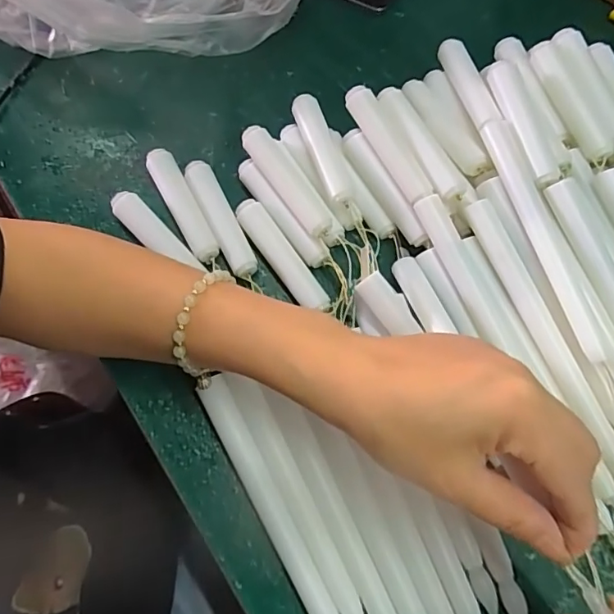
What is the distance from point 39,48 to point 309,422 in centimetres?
36.5

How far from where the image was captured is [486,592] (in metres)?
0.280

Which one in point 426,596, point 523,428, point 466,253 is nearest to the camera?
point 523,428

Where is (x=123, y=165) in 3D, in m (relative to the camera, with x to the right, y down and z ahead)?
(-0.136, -0.106, 0.359)

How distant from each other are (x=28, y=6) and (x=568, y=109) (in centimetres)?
38.8

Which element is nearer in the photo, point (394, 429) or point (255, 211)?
point (394, 429)

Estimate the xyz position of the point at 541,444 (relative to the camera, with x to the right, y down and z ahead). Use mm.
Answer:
(87, 49, 207)

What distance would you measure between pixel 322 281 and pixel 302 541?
0.145 m

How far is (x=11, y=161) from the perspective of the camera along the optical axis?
35.9cm

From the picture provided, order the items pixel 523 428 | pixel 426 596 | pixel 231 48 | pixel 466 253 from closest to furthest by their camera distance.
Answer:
pixel 523 428 → pixel 426 596 → pixel 466 253 → pixel 231 48

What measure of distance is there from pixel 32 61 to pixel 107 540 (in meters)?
0.414

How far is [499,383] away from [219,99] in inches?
11.80

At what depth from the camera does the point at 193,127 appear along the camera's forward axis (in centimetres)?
37.3

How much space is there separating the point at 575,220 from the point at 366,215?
12.4 cm

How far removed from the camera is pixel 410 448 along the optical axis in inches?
8.49

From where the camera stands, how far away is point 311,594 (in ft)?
0.913

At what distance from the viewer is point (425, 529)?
28.6cm

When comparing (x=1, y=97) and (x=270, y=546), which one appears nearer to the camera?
(x=270, y=546)

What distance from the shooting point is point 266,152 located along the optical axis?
0.341m

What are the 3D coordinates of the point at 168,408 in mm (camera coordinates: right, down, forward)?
(-82, 56, 307)

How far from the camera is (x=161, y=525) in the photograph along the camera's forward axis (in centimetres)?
48.6

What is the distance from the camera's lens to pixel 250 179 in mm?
344

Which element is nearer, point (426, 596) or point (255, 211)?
point (426, 596)
